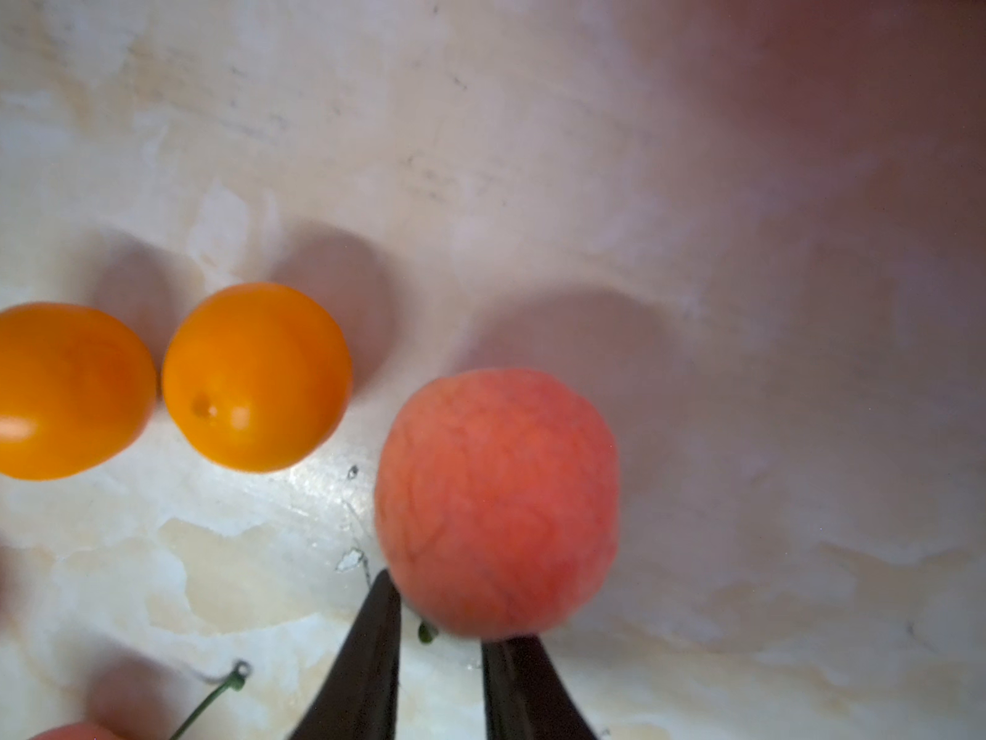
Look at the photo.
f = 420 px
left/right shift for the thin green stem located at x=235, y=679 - left 5.2 cm
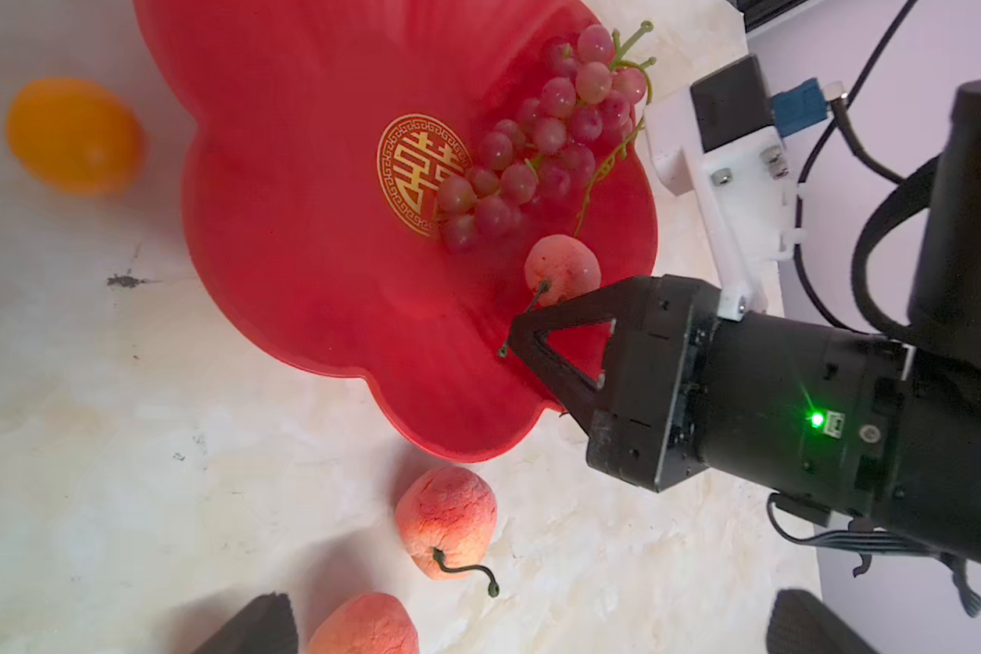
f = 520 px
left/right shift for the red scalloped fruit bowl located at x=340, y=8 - left 7.9 cm
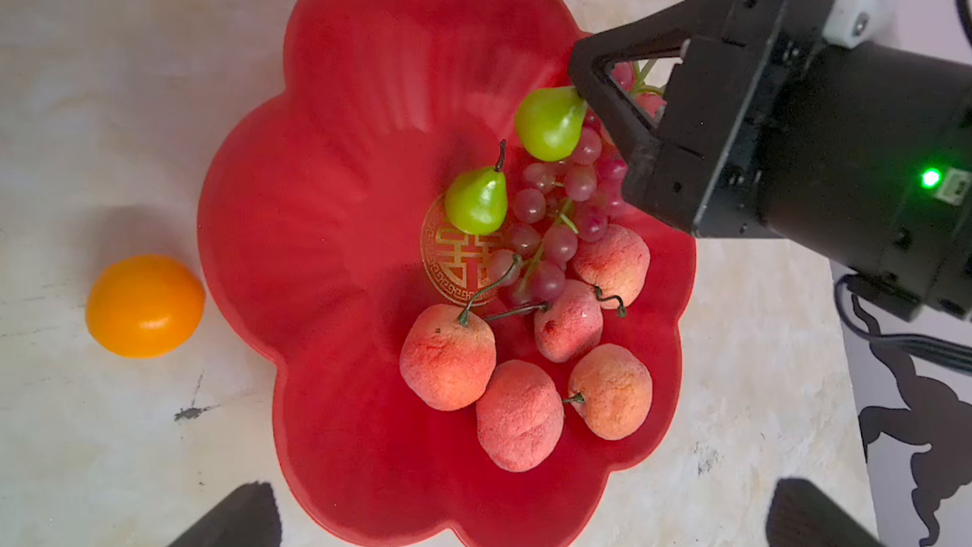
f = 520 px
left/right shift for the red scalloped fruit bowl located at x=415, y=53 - left 4.5 cm
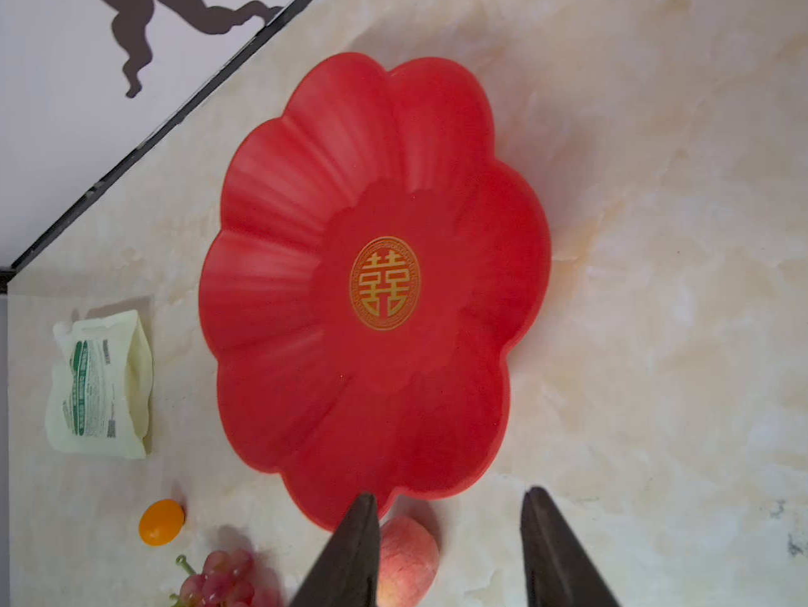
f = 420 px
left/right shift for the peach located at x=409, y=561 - left 2.0 cm
